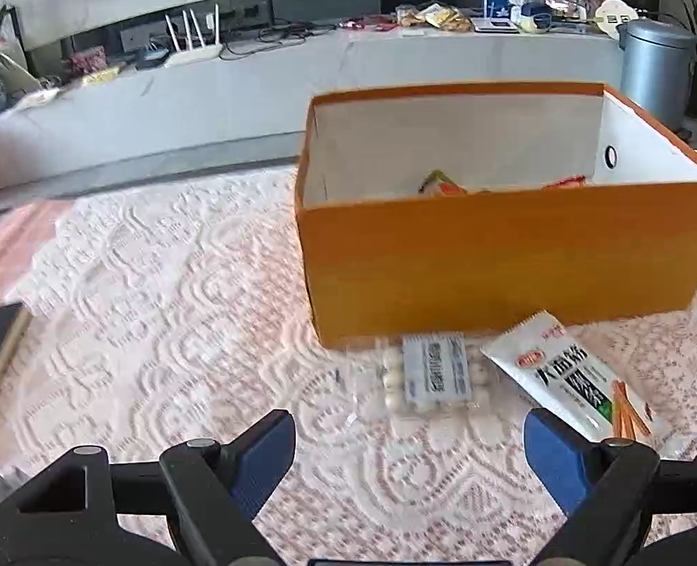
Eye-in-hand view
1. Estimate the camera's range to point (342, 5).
171.7 centimeters
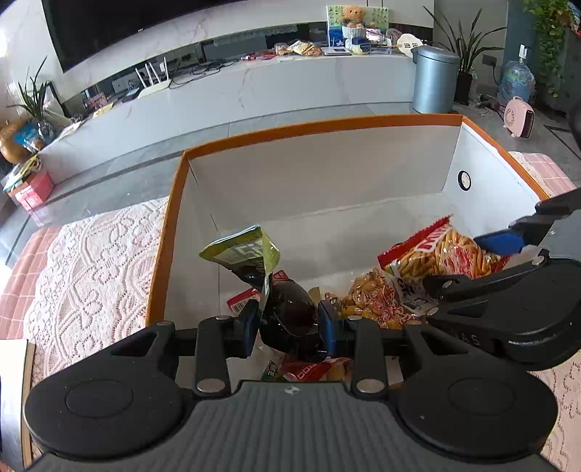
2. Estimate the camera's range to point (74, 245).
32.7 centimeters
